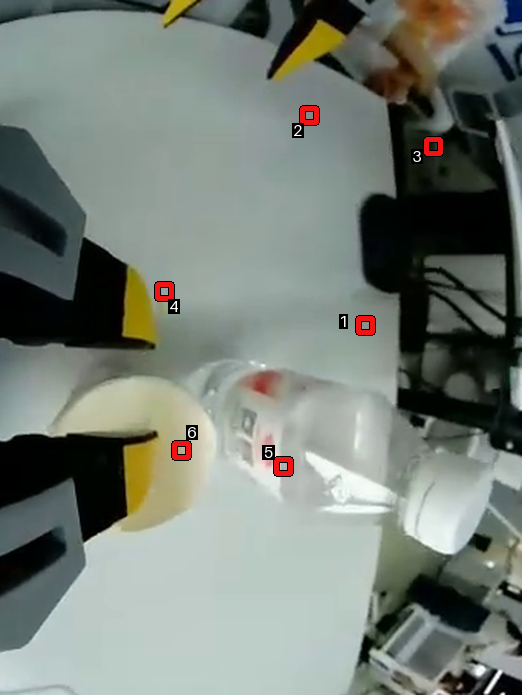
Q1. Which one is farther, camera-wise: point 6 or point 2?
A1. Point 2

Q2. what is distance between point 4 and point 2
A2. 20.4 cm

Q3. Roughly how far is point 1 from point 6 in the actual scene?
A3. 22.3 cm

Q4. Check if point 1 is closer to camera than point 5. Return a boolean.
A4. False

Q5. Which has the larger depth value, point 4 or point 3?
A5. Point 3

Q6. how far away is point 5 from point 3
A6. 217.5 cm

